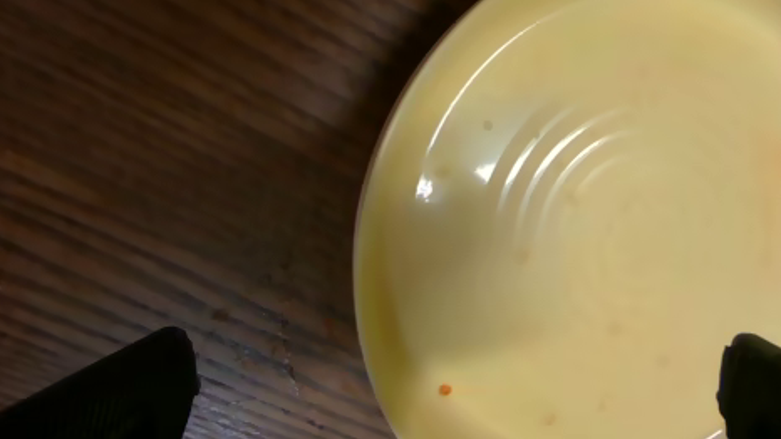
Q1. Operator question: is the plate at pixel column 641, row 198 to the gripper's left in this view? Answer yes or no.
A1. no

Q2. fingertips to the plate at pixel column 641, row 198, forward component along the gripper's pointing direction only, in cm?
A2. 8.1 centimetres

